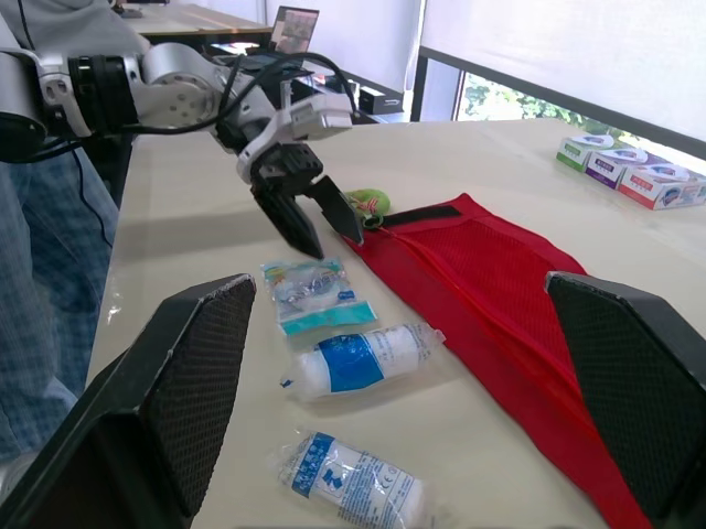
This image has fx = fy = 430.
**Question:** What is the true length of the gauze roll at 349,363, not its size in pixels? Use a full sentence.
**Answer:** Measured end to end, the gauze roll at 349,363 is approximately 0.112 m.

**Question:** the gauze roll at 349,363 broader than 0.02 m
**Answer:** Yes

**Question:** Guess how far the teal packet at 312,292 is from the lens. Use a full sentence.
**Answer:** As far as I can tell, the teal packet at 312,292 is 0.365 m from the camera.

